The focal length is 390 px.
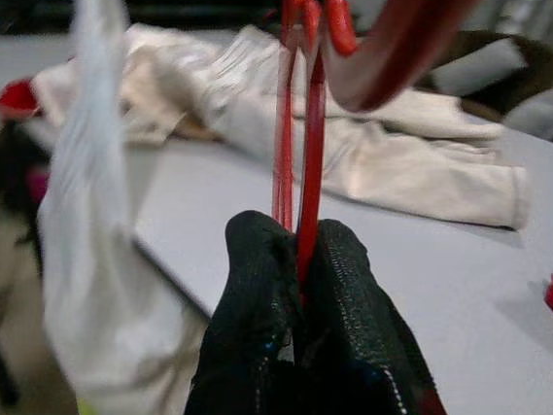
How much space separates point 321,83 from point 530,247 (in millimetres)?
402

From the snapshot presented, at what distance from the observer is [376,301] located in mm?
67

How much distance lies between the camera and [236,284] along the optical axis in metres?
0.07

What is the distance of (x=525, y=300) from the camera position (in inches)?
12.94

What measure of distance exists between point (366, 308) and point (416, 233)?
0.35 metres

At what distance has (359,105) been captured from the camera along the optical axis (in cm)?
7.1

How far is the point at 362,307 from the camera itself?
0.06m

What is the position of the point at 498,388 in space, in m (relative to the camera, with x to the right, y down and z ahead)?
(0.139, 0.114, 0.255)

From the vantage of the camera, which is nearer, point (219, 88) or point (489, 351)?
point (489, 351)

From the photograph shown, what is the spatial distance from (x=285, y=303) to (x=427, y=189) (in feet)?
1.27

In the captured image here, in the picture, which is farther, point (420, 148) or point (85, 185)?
point (420, 148)

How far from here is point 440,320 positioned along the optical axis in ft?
0.98

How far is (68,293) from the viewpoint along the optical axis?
1.124ft

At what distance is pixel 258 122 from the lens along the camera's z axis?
44.4 centimetres

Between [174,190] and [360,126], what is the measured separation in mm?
264

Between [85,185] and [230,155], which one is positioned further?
[230,155]

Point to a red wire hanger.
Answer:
(313, 134)

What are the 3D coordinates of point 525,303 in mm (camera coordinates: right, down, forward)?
(200, 77, 326)
